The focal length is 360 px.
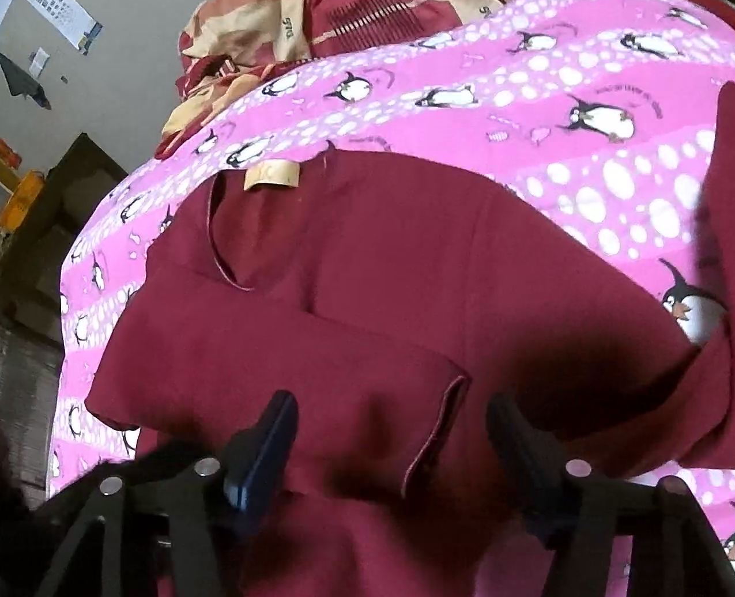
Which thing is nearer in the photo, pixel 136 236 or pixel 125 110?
pixel 136 236

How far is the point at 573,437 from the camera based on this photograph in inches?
5.17

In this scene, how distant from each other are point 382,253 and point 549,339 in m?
0.10

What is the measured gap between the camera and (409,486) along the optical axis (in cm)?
15.2

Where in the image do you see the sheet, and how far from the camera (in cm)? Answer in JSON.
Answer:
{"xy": [599, 183], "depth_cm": 16.7}

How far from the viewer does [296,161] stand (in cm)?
24.0

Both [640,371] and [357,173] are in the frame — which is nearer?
[640,371]

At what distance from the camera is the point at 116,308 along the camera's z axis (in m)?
0.38

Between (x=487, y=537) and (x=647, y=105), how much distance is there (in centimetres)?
26.7

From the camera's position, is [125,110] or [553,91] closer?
[553,91]

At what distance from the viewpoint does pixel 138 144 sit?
1365 mm

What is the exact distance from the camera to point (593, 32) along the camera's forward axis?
193 mm

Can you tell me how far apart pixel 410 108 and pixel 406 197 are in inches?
4.46

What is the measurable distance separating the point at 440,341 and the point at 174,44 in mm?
1477

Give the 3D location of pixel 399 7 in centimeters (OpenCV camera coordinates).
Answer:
(4.6, -51.3, 46.5)

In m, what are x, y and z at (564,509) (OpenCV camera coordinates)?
(0.044, 0.049, 0.061)

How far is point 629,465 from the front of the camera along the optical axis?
10.4cm

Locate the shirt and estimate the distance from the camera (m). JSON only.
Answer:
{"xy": [396, 252], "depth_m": 0.197}

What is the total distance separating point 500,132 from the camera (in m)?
0.20
